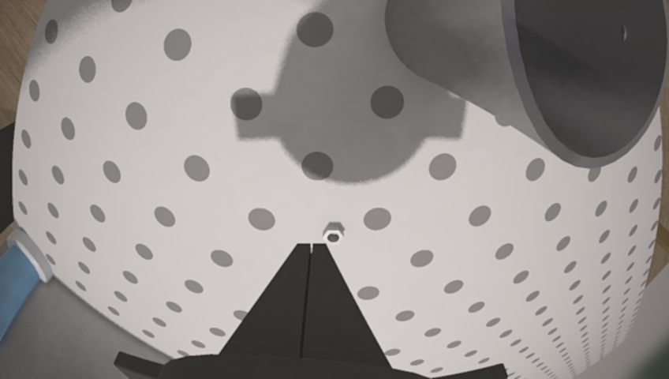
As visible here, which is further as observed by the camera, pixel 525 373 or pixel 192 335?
pixel 525 373

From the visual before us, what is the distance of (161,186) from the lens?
0.581 ft

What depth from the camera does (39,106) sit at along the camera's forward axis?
0.14 meters

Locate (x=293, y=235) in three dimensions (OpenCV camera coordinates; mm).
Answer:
(-29, 33, 199)

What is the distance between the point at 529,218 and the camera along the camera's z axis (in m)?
0.20

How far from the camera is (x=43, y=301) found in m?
0.21

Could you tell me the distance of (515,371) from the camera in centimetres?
39.2

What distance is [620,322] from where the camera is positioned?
382mm

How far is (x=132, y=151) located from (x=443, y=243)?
0.24 metres

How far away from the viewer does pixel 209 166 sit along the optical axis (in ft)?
0.56

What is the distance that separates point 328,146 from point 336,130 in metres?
0.01

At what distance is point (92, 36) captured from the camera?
119 mm

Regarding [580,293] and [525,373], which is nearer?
[580,293]

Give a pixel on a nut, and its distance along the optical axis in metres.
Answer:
[333,238], 0.197 metres

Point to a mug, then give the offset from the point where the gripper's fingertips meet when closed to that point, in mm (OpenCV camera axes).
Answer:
(555, 61), offset (103, -82, -46)

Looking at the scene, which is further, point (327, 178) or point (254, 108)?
point (327, 178)

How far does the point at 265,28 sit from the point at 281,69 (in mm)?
25

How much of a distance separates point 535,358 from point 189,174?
24.03 inches

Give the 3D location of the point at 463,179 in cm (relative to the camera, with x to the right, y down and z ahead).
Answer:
(8.7, -0.7, 17.8)
